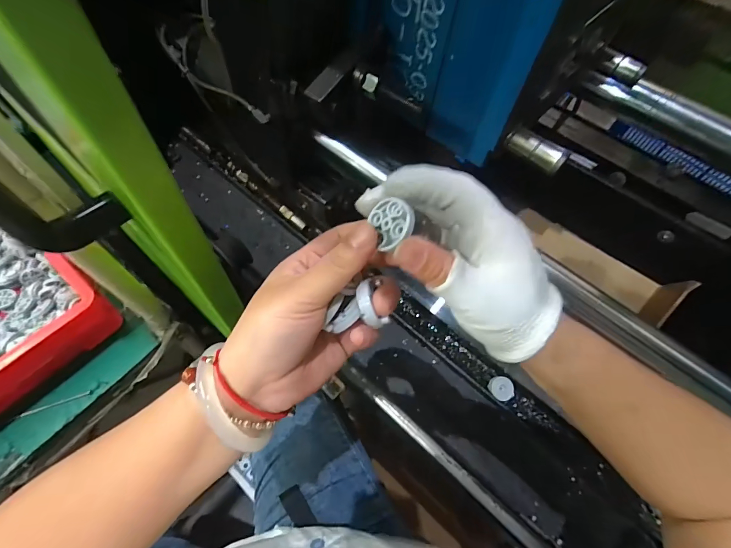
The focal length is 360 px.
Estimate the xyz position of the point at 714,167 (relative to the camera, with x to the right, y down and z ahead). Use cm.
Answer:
(70.4, -21.5, 72.8)

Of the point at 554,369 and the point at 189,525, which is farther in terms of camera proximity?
the point at 189,525

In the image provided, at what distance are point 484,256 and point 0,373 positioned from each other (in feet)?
1.762

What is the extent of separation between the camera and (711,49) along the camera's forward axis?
798mm

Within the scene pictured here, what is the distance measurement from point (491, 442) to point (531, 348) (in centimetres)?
30.2

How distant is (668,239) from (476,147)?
533 millimetres

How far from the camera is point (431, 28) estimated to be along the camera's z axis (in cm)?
37.9

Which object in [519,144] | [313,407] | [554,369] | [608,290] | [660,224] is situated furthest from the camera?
[608,290]

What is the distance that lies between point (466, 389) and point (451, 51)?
399 mm

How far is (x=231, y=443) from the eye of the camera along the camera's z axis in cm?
20.2

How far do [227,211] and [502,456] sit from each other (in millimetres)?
535

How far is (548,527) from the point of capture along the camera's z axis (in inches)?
16.21

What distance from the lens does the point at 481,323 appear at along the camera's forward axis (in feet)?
0.661

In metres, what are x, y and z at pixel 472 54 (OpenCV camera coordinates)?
(0.108, -0.222, 0.365)

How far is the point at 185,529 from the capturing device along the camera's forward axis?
1.026 metres

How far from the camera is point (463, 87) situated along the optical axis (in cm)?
39.7

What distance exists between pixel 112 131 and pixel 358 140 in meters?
0.453

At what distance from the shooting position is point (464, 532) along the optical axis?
699mm

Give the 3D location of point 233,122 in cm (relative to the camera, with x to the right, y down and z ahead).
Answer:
(-20.4, -23.5, 55.8)

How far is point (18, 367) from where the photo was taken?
1.390ft

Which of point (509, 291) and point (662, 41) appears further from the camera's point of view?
point (662, 41)

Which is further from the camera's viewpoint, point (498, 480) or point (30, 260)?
point (30, 260)

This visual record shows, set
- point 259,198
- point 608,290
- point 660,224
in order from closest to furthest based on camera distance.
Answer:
point 259,198 → point 660,224 → point 608,290
